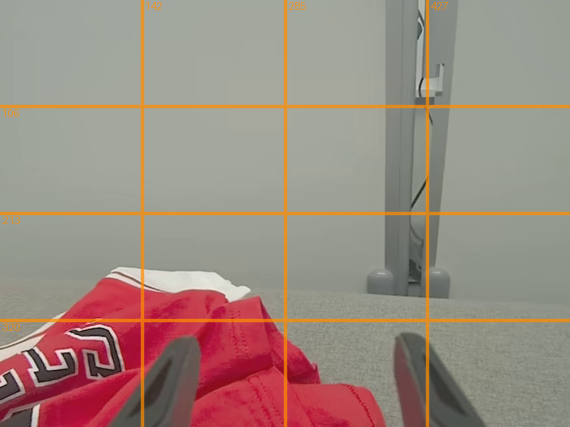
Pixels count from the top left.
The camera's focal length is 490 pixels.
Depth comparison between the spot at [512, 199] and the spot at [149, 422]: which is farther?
The spot at [512, 199]
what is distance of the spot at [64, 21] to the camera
65.9 cm
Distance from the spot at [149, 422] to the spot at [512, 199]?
62.6 cm
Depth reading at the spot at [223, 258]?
74.2 cm
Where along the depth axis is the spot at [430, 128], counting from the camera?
61.4 cm
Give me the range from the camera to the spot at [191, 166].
69.5 cm
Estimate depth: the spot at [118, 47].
65.5 cm
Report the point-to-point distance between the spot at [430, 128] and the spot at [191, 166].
31.9 cm
